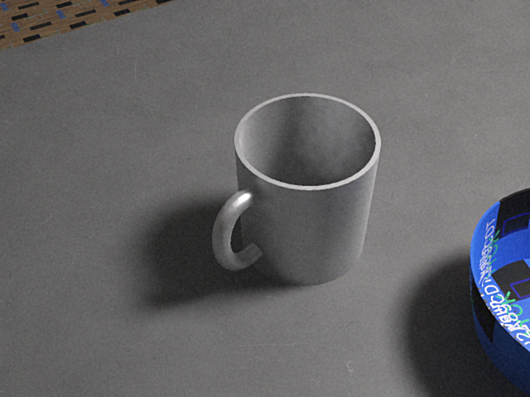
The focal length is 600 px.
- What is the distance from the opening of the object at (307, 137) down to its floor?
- 0.077 m
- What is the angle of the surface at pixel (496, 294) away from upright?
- 90°
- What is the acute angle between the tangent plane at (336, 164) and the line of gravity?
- 0°
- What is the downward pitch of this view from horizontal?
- 47°
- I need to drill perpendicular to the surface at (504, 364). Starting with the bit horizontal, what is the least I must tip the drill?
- 17°
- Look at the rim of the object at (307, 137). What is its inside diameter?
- 0.074 m
